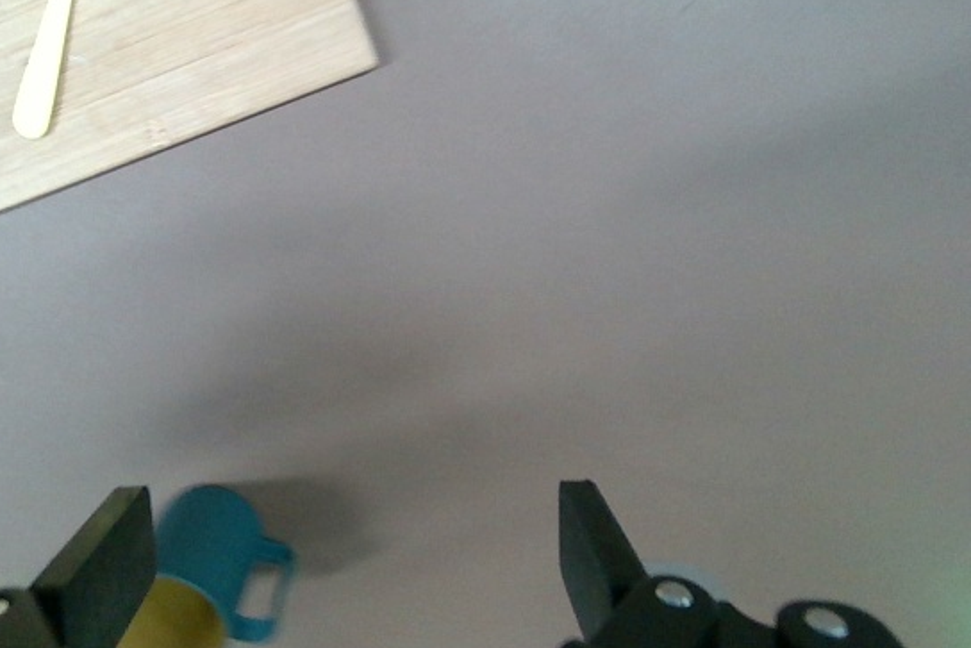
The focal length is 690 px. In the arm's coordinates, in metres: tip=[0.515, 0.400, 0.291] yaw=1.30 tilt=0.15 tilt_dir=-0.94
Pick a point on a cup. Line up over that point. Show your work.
Cup: pixel (211, 538)
Going straight down, the gripper lands at: (425, 225)
Gap right in the image ≈ -0.138 m
Gap up in the image ≈ -0.199 m
Image right, in the arm's axes = (cos(yaw), sin(yaw)) = (cos(1.30), sin(1.30)) = (0.267, 0.964)
Image up, in the arm's axes = (-sin(yaw), cos(yaw)) = (-0.964, 0.267)
Move = gap right × image right + gap up × image up = -0.138 × (0.267, 0.964) + (-0.199) × (-0.964, 0.267) = (0.155, -0.186) m
Goal = tip + move = (0.515, 0.400) + (0.155, -0.186) = (0.670, 0.214) m
Length of the move = √(0.155² + (-0.186)²) = 0.242 m
Lined up before moving (within 0.02 m)? 0.242 ≥ 0.02, so no
